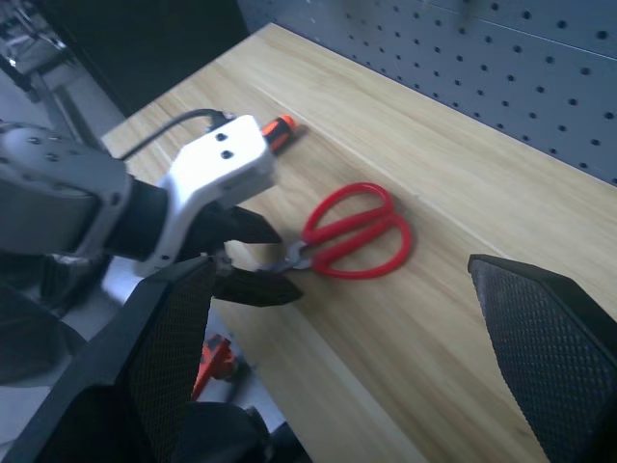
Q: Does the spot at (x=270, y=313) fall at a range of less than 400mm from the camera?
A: yes
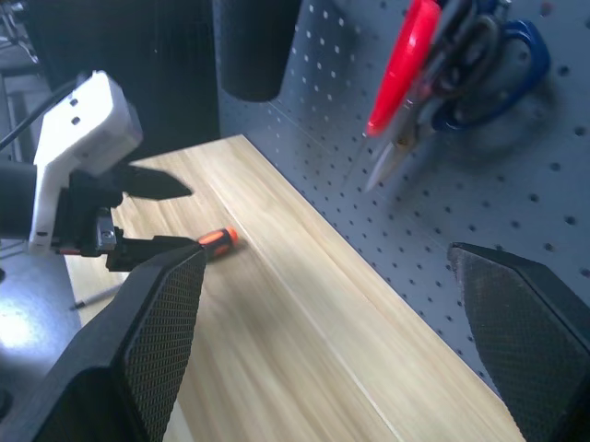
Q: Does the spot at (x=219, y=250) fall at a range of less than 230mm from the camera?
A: no
